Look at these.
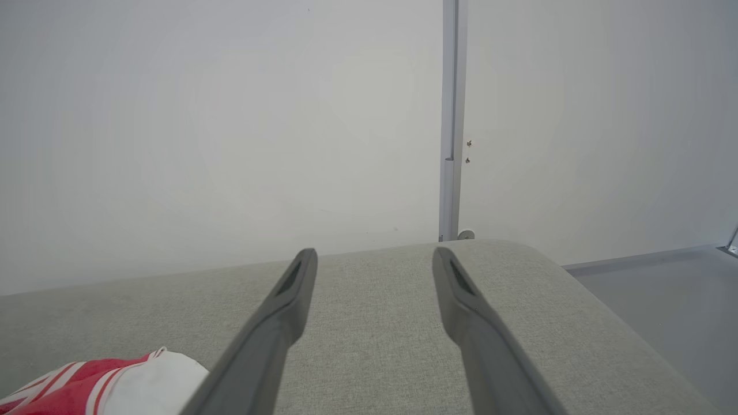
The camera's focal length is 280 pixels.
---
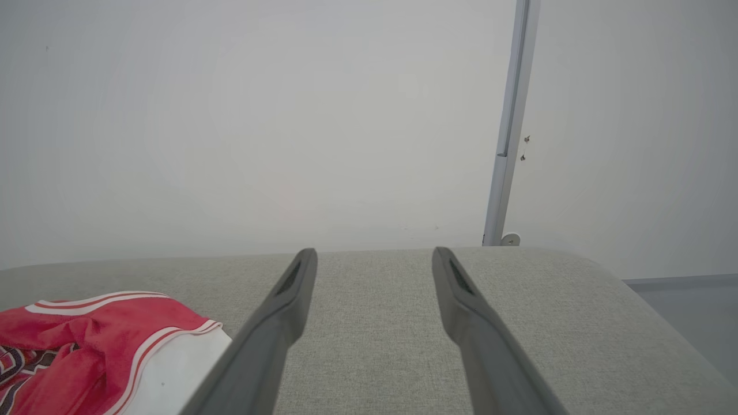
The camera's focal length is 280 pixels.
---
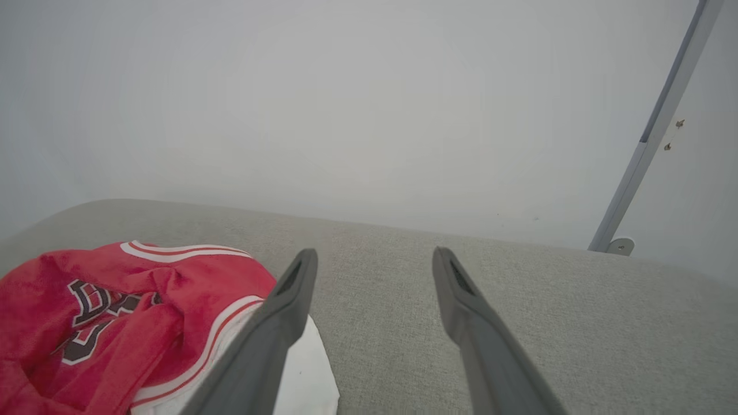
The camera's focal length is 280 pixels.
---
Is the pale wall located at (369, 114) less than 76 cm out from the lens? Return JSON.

{"answer": true}

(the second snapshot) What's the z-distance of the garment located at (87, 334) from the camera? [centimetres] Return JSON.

{"answer_cm": 26.0}

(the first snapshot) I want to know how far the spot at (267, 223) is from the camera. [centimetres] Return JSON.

{"answer_cm": 60.4}

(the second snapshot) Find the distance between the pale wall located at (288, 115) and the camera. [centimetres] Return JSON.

{"answer_cm": 50.0}

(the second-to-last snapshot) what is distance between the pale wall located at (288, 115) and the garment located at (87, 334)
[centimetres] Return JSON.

{"answer_cm": 39.1}

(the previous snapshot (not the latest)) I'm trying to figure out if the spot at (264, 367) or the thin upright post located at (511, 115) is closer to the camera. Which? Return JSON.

{"answer": "spot at (264, 367)"}

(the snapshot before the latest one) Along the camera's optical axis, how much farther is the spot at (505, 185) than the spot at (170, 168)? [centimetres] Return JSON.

{"answer_cm": 9.8}

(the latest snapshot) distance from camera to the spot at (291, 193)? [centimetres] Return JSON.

{"answer_cm": 58.6}

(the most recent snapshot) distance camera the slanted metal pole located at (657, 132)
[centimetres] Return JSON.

{"answer_cm": 44.6}

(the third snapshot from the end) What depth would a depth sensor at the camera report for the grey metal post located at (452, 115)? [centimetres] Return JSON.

{"answer_cm": 63.0}

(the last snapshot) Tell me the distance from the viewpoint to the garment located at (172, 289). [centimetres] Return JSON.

{"answer_cm": 25.6}

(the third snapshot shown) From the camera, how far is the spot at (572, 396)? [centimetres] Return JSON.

{"answer_cm": 20.9}

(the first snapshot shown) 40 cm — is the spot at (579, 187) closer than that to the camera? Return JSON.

{"answer": false}

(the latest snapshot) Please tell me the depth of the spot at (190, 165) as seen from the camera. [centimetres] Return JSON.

{"answer_cm": 60.3}

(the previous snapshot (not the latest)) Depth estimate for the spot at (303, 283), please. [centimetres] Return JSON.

{"answer_cm": 8.9}

